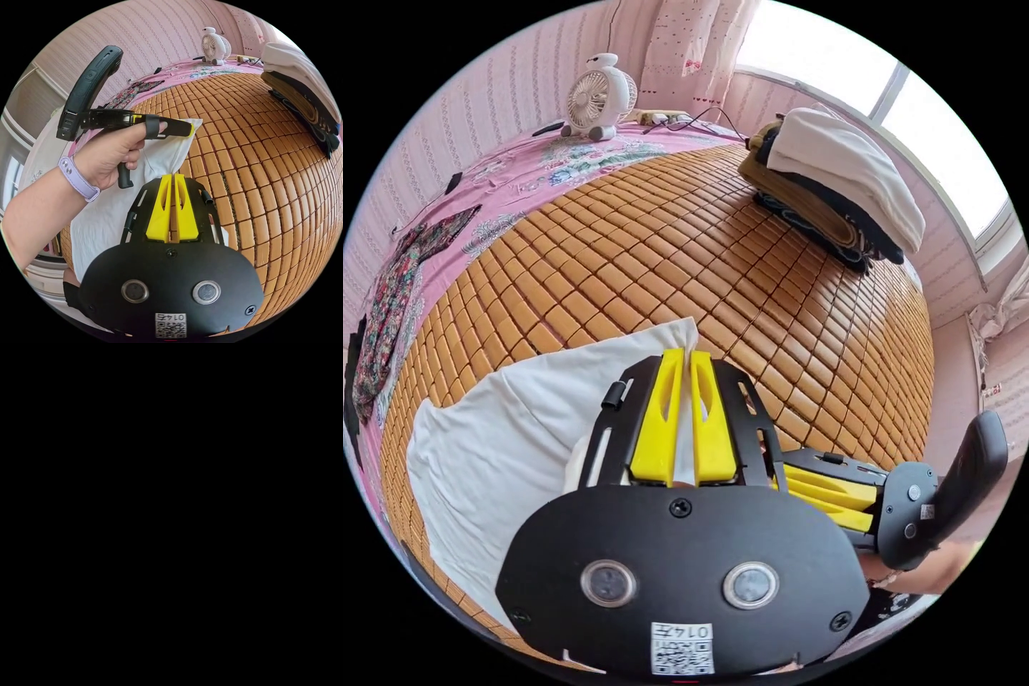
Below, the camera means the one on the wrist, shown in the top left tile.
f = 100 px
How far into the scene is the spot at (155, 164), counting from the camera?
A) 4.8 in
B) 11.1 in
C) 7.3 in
C)

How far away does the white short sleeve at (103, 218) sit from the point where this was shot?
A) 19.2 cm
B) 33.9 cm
A)

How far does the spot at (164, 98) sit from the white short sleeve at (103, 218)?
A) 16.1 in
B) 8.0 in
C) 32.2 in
A)

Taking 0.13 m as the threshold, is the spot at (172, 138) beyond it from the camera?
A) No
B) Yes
B)

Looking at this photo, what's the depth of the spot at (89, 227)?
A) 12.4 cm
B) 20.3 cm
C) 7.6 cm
B)

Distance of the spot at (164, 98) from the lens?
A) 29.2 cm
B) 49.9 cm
A)

